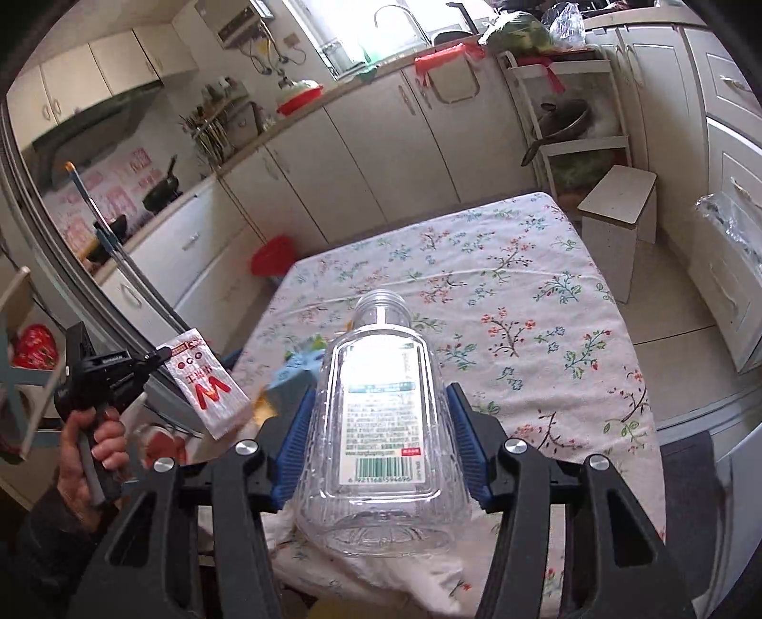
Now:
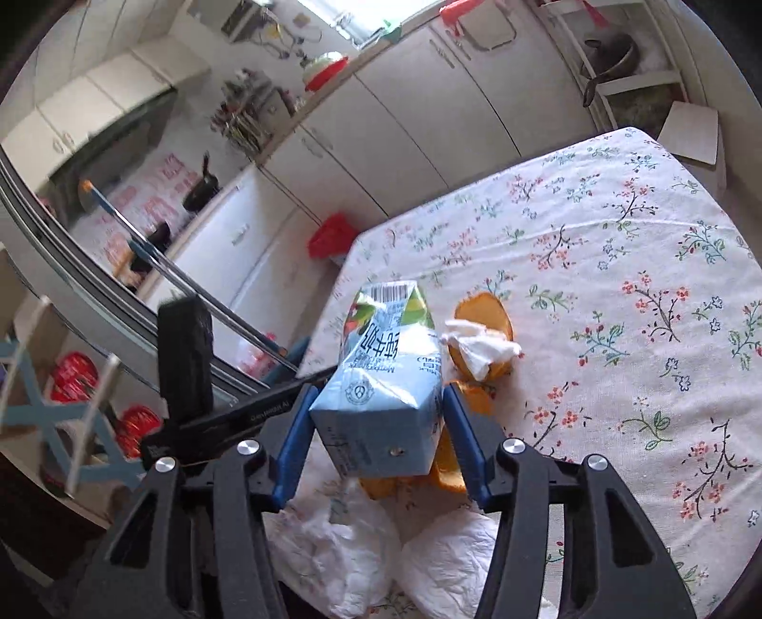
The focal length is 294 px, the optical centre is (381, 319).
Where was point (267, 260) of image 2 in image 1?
[211, 270]
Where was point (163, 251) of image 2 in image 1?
[122, 245]
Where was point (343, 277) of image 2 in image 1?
[278, 296]
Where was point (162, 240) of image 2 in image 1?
[119, 233]
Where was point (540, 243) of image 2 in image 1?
[431, 283]
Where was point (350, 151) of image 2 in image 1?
[304, 178]
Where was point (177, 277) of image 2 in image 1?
[132, 272]
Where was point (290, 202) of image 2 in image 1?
[241, 218]
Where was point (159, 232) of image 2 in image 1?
[117, 224]
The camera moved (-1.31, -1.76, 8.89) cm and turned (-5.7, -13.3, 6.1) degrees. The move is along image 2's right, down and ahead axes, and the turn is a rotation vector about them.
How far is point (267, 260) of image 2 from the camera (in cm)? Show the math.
In image 1: (211, 270)
Lens distortion: too large to triangulate
Estimated depth ≈ 131.5 cm
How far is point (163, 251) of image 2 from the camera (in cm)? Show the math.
In image 1: (122, 245)
Lens distortion: too large to triangulate
Estimated depth ≈ 106.7 cm
